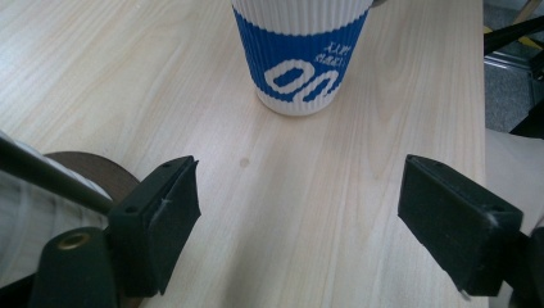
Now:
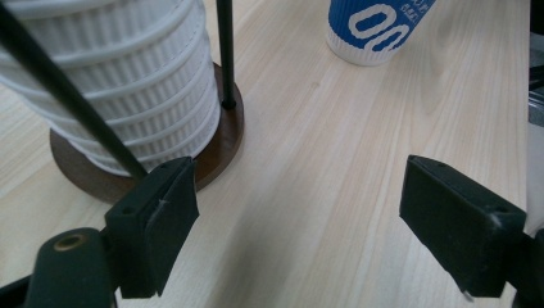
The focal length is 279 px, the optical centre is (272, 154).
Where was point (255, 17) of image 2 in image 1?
[171, 75]
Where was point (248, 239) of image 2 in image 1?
out of view
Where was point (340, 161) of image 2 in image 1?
[278, 259]
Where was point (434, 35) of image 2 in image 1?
[380, 63]
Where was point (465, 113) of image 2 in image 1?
hidden
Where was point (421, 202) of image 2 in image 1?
on the gripper
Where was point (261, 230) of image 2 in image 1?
out of view
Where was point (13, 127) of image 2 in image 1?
out of view
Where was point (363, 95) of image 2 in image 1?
[302, 163]
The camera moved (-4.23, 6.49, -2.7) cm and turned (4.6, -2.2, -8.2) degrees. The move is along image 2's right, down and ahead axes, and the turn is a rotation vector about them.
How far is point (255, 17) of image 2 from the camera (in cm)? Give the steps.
Same point in image 1: (171, 75)
Lens distortion: small
With the camera's turn undone = (171, 75) rotated by (-4.6, 2.2, 8.2) degrees = (195, 87)
Shift in y = 87 − 17 = 70 px
Pixels from centre = 87 − 154 = -67 px
Depth = (focal length × move down − pixels from centre × move ahead) / shift = (279 × 6.49 − (-67) × (-2.7)) / 70 = (1810.71 − 180.9) / 70 = 1629.81 / 70 = 23.3 cm
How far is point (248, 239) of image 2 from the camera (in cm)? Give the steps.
Same point in image 1: out of view, so can't triangulate
Depth by eye ≈ 14.6 cm
